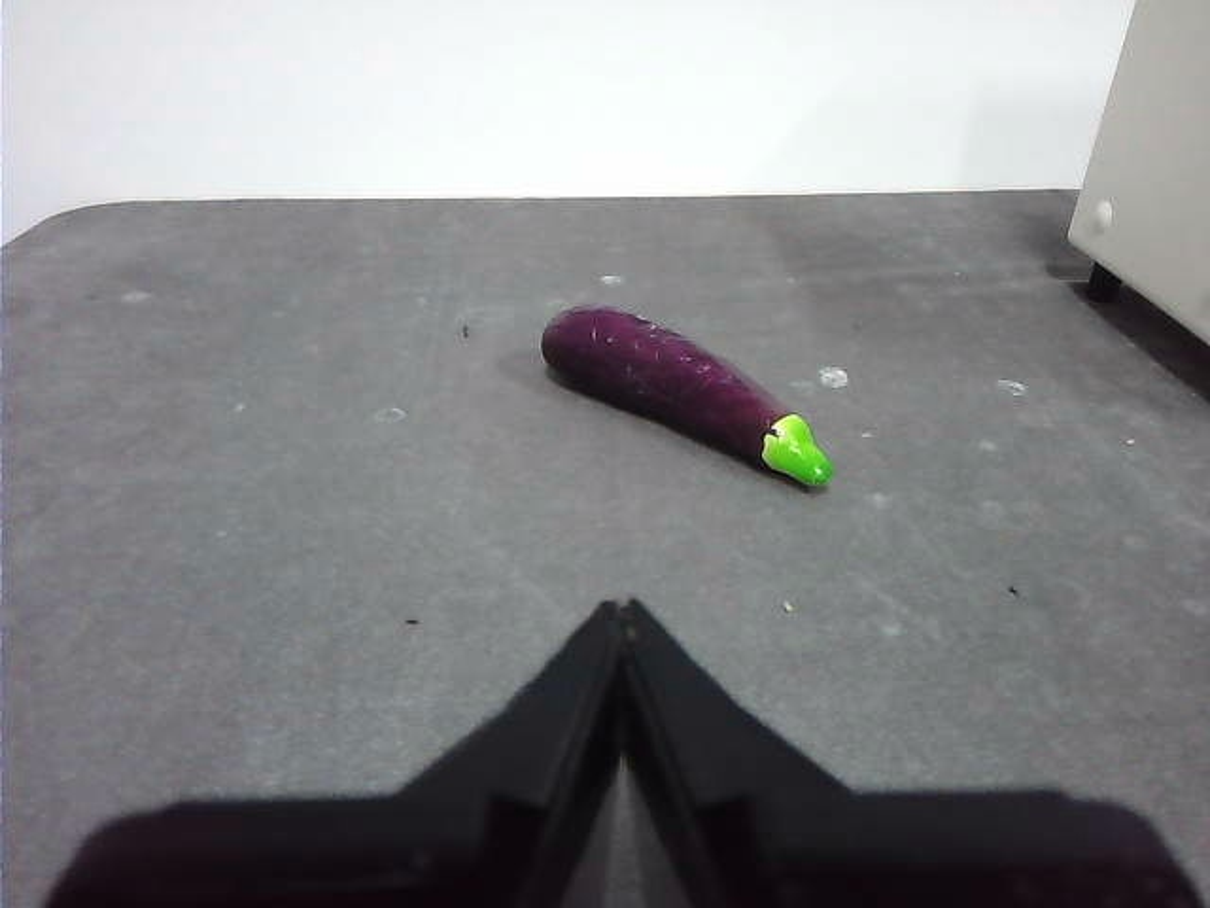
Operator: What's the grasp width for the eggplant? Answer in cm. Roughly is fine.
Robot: 4 cm.
